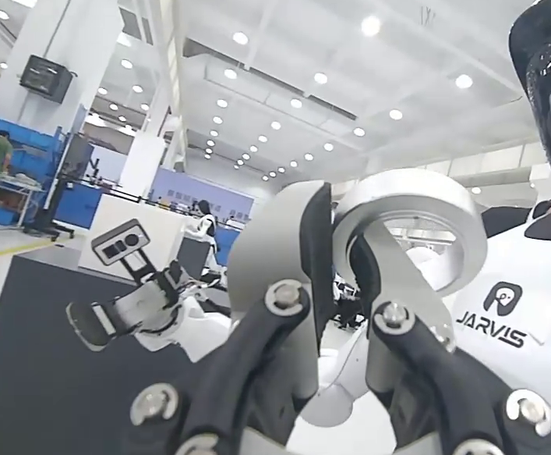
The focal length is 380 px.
viewer distance to the spot at (x=78, y=186):
674 centimeters
distance from the spot at (x=113, y=112) to the spot at (x=78, y=186):
164 centimeters
measured depth of the spot at (x=522, y=21):
34 centimeters
camera-to-spot at (x=483, y=161) distance:
638 centimeters
